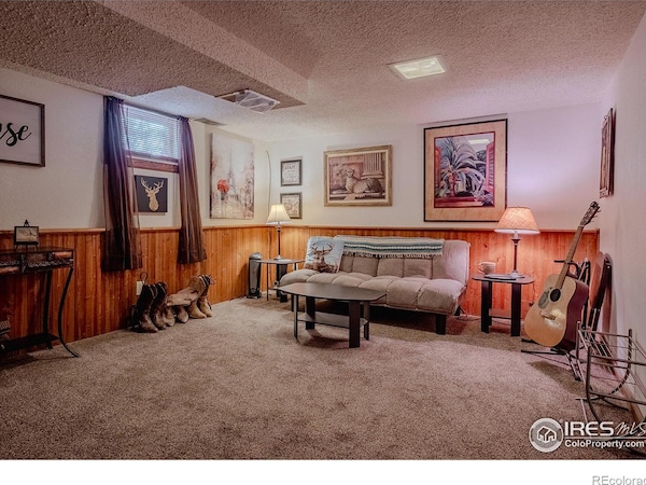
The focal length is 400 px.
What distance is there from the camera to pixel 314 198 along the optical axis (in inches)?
230

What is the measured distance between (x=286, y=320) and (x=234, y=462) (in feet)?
8.17

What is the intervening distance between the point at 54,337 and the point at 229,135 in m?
3.34

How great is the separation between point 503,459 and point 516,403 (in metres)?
0.64

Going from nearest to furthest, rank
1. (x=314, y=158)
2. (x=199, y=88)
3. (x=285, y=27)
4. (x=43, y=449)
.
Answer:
(x=43, y=449)
(x=285, y=27)
(x=199, y=88)
(x=314, y=158)

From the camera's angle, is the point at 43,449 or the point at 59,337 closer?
the point at 43,449

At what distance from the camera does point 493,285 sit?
15.0 ft

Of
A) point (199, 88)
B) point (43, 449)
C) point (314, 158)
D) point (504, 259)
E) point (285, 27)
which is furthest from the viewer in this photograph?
point (314, 158)

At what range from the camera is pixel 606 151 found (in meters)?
3.33

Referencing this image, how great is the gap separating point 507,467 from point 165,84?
3.25m

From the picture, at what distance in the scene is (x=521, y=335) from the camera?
12.4ft

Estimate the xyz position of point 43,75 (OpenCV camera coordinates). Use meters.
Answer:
(-2.32, -1.38, 3.26)

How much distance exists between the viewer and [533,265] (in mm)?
4387

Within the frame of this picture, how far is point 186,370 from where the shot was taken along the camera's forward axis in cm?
288

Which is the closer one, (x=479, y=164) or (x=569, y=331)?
(x=569, y=331)

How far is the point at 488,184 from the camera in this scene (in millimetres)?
4591

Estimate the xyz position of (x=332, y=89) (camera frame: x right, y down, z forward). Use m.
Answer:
(0.08, -1.43, 3.71)

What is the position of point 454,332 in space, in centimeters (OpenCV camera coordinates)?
(129, 88, 391)

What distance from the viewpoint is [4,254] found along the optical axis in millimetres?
2733

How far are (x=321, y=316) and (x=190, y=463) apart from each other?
6.93 ft

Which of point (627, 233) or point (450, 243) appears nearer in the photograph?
point (627, 233)

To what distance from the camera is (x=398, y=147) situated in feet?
16.9

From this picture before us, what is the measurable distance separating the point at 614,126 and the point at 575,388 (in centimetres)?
200
